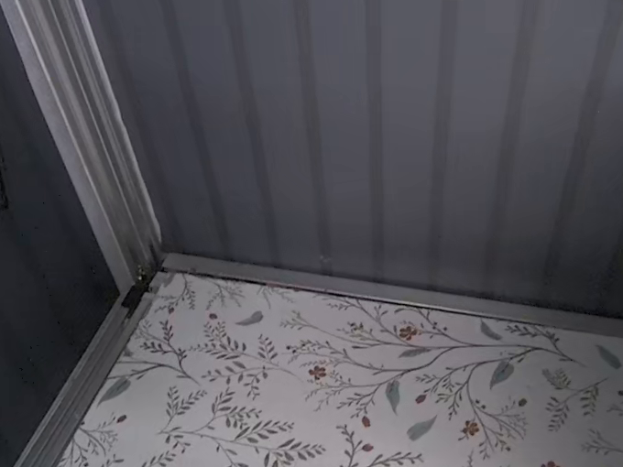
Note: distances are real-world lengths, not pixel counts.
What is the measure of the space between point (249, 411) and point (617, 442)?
0.305m

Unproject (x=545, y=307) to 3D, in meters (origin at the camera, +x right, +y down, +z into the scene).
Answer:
(0.240, 0.072, 0.604)

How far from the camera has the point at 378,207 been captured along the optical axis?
589 mm

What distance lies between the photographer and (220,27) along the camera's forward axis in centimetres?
52.5

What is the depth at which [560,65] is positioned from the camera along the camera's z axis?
457 millimetres

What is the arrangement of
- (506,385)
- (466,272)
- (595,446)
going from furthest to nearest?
(466,272) → (506,385) → (595,446)

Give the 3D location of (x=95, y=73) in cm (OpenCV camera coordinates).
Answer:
(-18.5, -12.6, 58.2)

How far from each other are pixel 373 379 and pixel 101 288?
0.317m

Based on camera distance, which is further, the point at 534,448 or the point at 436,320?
the point at 436,320

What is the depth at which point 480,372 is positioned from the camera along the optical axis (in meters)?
0.527

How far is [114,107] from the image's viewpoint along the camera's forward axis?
608 millimetres

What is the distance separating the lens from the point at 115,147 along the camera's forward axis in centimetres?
62.4

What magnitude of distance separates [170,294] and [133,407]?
0.128m

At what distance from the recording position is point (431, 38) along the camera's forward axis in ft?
1.560

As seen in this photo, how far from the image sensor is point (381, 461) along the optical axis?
475 mm

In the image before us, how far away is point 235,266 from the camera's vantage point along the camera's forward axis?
2.215 feet

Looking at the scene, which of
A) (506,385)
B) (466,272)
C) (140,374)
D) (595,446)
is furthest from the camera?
(466,272)

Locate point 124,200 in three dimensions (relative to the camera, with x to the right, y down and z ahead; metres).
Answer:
(-0.182, -0.026, 0.643)

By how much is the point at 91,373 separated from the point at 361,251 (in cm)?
29.3

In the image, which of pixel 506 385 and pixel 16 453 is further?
pixel 16 453

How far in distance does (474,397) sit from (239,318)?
0.234 metres

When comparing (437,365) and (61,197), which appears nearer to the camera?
(437,365)

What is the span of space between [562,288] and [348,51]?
292 mm
